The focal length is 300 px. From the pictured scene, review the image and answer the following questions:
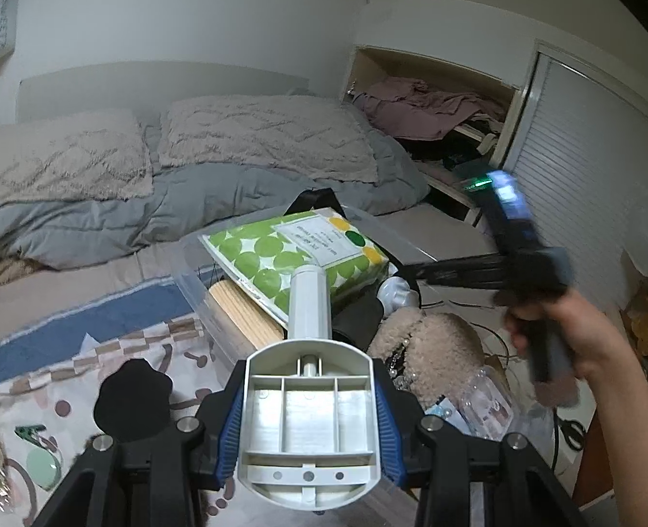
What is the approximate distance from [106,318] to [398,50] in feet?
4.665

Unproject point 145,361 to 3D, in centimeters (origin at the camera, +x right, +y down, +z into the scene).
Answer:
(-22.0, 11.7, 30.3)

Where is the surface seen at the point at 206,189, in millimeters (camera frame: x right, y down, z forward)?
(-265, -173, 627)

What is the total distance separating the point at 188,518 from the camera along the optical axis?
3.7 centimetres

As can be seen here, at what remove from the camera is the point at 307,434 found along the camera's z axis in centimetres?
8.6

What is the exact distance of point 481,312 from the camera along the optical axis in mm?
661

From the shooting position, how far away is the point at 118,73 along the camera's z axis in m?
0.636

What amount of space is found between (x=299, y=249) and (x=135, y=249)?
0.470 meters

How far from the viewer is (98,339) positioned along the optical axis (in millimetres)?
327

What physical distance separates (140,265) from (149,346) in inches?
9.40

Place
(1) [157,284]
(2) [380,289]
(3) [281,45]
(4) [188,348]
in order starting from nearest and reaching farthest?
(2) [380,289] < (4) [188,348] < (1) [157,284] < (3) [281,45]

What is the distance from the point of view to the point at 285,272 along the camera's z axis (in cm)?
24.8

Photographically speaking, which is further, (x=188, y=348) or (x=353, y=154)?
(x=353, y=154)

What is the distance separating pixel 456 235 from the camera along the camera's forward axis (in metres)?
0.963

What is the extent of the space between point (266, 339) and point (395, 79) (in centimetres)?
144.8

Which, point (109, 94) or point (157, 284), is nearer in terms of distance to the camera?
point (157, 284)

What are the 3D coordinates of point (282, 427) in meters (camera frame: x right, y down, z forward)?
(-0.013, 0.054, 0.086)

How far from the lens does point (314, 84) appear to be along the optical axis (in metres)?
1.201

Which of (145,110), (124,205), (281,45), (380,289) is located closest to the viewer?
(380,289)

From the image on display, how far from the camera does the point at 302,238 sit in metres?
0.283

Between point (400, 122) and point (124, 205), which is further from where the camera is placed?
point (400, 122)

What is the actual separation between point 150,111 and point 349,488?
1.118 meters

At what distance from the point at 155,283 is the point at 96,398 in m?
0.242
